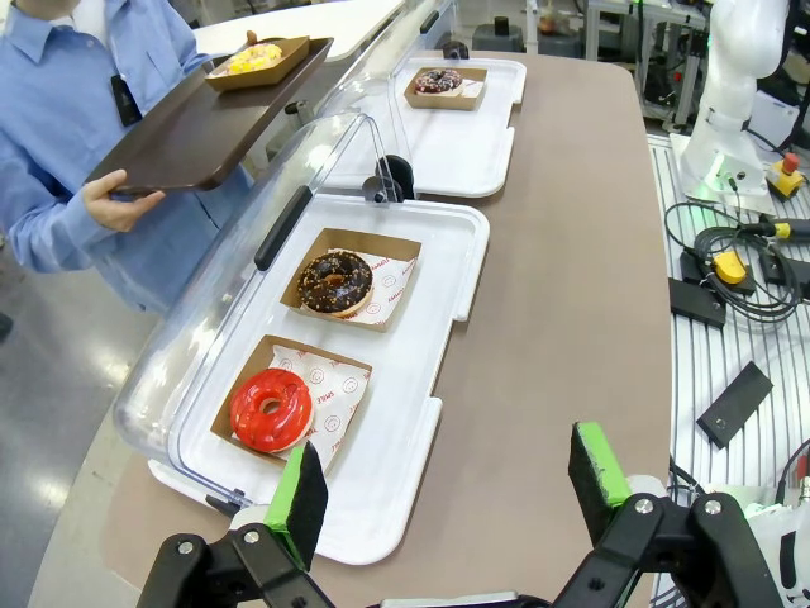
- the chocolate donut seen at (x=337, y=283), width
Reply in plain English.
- About 89 mm across.
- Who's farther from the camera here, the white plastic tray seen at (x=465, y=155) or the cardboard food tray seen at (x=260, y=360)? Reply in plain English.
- The more distant is the white plastic tray.
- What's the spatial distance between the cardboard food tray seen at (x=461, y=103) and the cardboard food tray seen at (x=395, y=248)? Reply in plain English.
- About 374 mm.
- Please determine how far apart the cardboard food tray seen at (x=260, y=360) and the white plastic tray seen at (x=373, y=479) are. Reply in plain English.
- Best guess: 192 mm.
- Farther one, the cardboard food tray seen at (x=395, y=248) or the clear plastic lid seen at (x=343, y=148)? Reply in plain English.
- The cardboard food tray is the more distant one.
